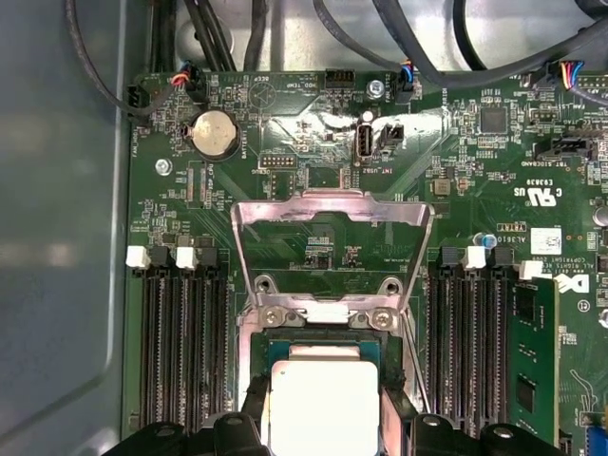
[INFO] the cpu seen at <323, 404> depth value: 15 cm
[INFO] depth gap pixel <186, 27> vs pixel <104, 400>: 3 cm
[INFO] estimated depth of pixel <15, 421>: 11 cm
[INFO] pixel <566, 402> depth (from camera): 16 cm
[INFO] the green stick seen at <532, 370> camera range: 14 cm
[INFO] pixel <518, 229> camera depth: 16 cm
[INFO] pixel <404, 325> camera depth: 16 cm
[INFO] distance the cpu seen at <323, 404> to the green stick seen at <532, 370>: 8 cm
